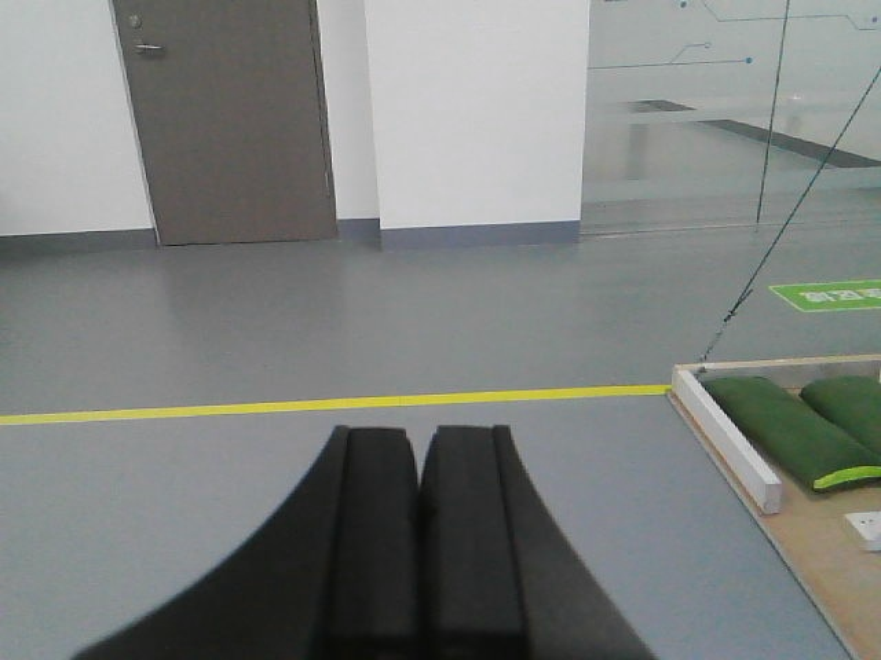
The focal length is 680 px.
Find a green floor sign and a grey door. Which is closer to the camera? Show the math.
Green floor sign: at (829, 294), depth ≈ 253.8 cm
Grey door: at (227, 116), depth ≈ 328.8 cm
Depths: 253.8 < 328.8
Closer: green floor sign
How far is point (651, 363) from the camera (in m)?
2.084
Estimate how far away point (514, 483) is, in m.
0.109
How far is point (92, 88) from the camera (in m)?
3.228
